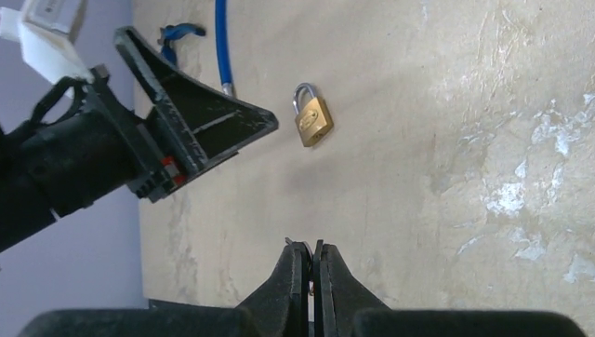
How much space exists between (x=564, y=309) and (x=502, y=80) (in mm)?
134

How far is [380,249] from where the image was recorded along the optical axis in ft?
1.018

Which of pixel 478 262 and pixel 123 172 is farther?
pixel 123 172

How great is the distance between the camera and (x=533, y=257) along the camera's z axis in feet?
0.725

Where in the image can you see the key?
(310, 286)

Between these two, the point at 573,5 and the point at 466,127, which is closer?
the point at 573,5

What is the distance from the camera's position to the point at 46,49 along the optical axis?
0.265 m

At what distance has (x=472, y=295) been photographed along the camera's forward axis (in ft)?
0.816

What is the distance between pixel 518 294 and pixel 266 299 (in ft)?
0.649

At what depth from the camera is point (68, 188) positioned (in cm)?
25.4

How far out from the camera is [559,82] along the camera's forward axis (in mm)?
213

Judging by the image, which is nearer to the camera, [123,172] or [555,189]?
[555,189]

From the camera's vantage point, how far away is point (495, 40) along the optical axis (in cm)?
24.3

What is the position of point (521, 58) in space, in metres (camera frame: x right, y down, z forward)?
(0.131, -0.065, 0.230)

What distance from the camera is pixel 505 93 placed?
236 millimetres

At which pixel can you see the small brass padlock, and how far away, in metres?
(311, 121), 0.366 metres

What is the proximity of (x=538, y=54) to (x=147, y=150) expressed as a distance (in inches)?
9.66

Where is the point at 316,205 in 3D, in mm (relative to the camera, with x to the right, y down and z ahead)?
(18, 34, 372)

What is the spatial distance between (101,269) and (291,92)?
22.27 inches
